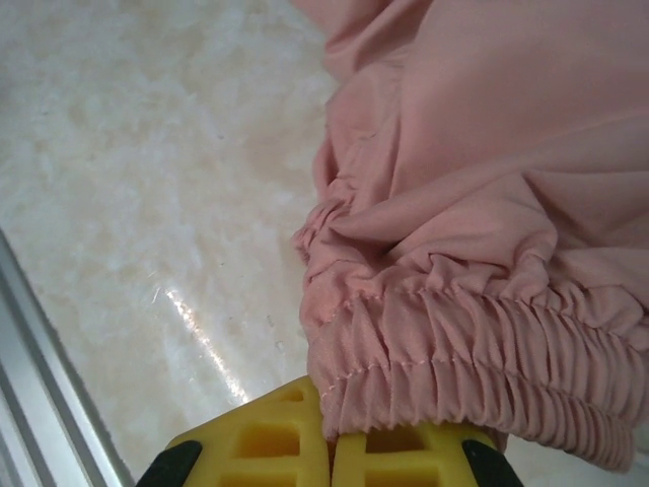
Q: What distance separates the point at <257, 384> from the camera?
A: ~23.7 cm
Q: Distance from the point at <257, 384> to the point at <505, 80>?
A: ~19.9 cm
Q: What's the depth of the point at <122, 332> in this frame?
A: ~26.2 cm
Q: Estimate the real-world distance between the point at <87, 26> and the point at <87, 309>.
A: ~24.3 cm
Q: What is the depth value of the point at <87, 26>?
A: ~33.6 cm
